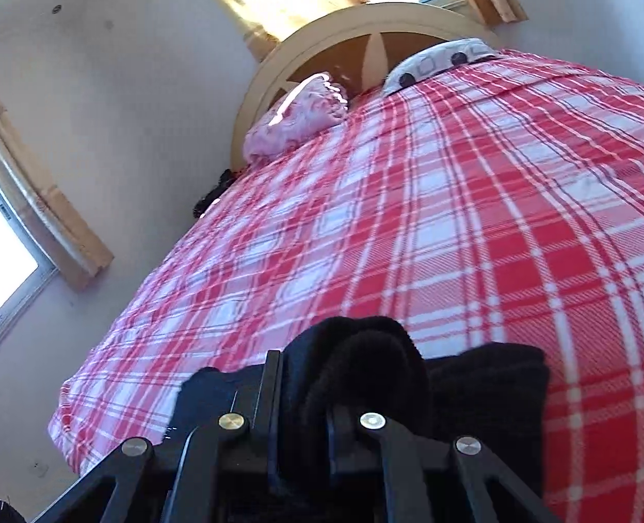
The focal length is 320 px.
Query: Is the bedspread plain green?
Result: No, it's a red and white plaid.
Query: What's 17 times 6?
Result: 17 times 6 is 102.
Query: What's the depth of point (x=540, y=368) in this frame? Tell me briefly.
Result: Maybe 0.128m.
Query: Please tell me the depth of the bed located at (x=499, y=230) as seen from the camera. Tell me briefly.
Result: Maybe 0.244m.
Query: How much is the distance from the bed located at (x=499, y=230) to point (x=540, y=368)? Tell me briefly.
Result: 0.147m or so.
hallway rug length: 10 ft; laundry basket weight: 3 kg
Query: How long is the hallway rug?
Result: The hallway rug is 10 ft long.
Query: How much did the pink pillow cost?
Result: I can't tell the pillow's price from a photo.
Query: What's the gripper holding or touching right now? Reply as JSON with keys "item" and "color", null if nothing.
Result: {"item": "cloth", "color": "black"}
